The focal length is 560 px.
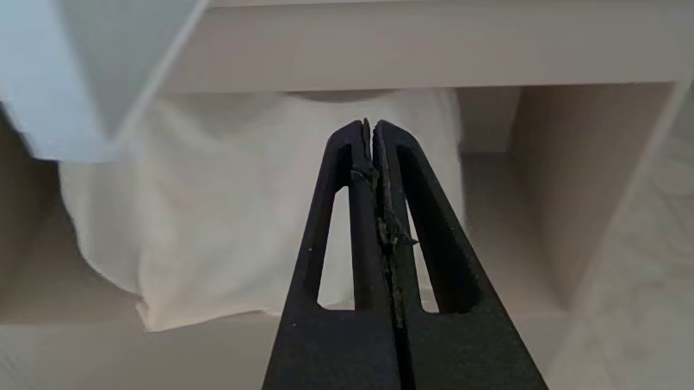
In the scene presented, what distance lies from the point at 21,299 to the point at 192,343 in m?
0.26

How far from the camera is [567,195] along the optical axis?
2.514ft

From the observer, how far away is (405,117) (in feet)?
2.12

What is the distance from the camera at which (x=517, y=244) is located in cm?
87.8

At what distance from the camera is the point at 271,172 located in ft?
2.25

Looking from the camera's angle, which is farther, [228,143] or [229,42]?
[228,143]

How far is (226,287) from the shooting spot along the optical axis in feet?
2.53

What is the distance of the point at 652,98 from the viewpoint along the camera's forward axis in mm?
553

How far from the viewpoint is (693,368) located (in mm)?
1181

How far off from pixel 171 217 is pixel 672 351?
107.2 centimetres

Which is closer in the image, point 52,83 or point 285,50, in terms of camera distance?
point 52,83

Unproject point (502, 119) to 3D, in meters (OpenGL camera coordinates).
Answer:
(0.269, 0.134, -0.981)

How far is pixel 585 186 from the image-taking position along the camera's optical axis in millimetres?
711

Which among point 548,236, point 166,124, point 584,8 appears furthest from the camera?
point 548,236

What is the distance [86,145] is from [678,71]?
0.50 m

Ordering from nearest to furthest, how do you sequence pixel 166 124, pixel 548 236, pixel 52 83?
pixel 52 83, pixel 166 124, pixel 548 236

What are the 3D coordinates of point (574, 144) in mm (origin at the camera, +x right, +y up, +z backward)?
(297, 68, -739)

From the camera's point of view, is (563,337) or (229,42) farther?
(563,337)

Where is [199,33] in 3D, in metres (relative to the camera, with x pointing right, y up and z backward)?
(-0.123, 0.135, -0.450)

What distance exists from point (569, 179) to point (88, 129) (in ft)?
2.17

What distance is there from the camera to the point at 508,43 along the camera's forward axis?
470 millimetres

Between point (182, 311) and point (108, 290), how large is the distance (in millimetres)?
137

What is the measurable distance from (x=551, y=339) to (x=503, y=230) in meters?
0.17
